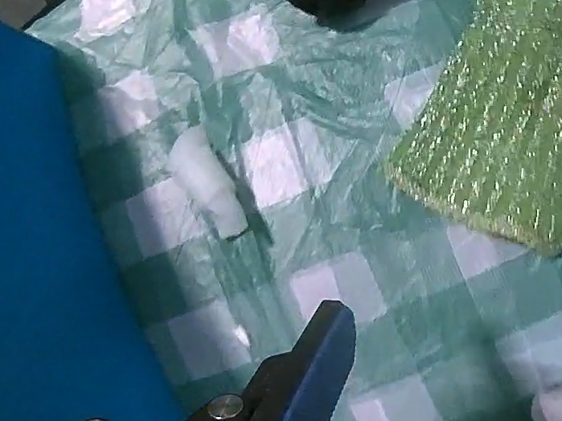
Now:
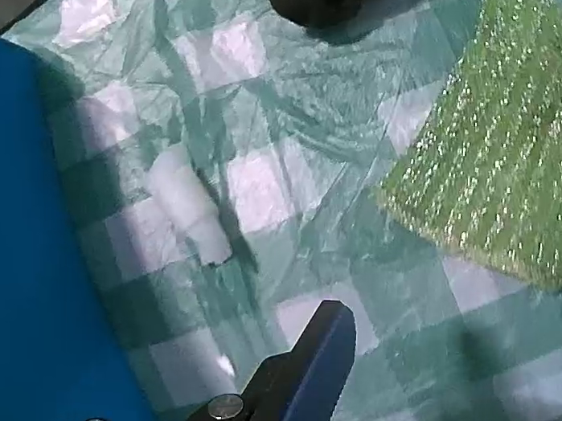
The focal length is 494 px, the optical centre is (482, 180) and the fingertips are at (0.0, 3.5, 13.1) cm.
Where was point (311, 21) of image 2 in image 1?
[321, 11]
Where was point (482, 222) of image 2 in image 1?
[482, 190]
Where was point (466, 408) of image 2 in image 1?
[471, 376]
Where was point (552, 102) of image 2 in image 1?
[545, 79]
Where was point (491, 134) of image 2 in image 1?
[489, 109]
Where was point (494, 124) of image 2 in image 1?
[491, 100]
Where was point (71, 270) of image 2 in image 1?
[93, 249]
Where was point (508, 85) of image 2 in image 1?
[504, 64]
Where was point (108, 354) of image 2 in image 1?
[127, 330]
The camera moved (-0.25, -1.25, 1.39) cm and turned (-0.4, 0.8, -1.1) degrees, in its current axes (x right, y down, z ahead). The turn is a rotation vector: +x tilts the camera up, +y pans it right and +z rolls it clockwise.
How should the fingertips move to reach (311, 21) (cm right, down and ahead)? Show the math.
Match in image 1: (321, 11)
Lens distortion: too large to triangulate
Estimated depth ≈ 17.1 cm
Right of the camera ≈ -6.4 cm
Down from the camera ≈ -6.0 cm
From the fingertips = (right, down, depth) - fingertips = (-6.4, -6.0, 17.1) - (0.0, 3.5, 13.1) = (-6.4, -9.5, 4.0) cm
Between the fingers? no
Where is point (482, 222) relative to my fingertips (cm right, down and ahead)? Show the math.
Match in image 1: (482, 190)
Lens distortion: small
With the camera's turn undone = (482, 190) rotated by (0.4, -0.8, 1.1) degrees = (475, 186)
Parallax in y = 186 - 222 = -36 px
Pixels from centre = 186 - 180 = 6 px
Depth = (focal length × move down - pixels from centre × move ahead) / parallax = (494 × (-1.25) - 6 × 1.39) / (-36) = (-617.5 - 8.34) / (-36) = -625.84 / (-36) = 17.4 cm
Right of the camera = (x - centre x) × depth / focal length = (482 - 482) × 17.4 / 494 = 0.0 cm
Down from the camera = (y - centre y) × depth / focal length = (222 - 180) × 17.4 / 494 = 1.5 cm
From the fingertips = (right, down, depth) - fingertips = (0.0, 1.5, 17.4) - (0.0, 3.5, 13.1) = (0.0, -2.0, 4.3) cm
Between the fingers? no
